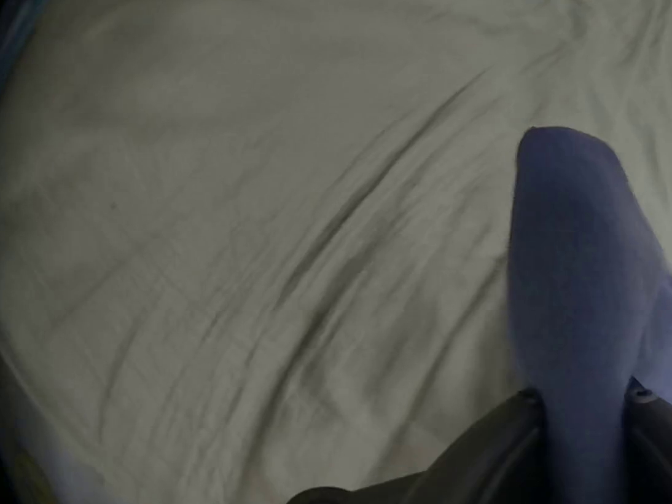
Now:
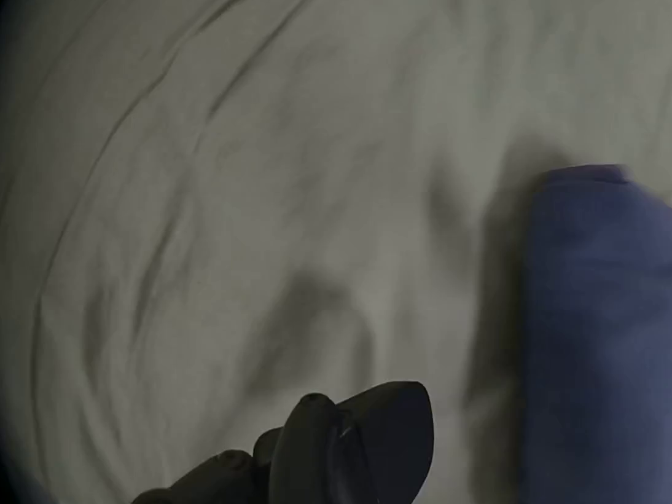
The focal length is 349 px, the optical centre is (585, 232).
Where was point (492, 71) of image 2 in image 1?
out of view
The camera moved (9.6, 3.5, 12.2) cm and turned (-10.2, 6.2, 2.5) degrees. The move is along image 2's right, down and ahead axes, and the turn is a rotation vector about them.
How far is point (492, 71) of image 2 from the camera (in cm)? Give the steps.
In image 1: out of view, so can't triangulate
Depth: about 16.9 cm
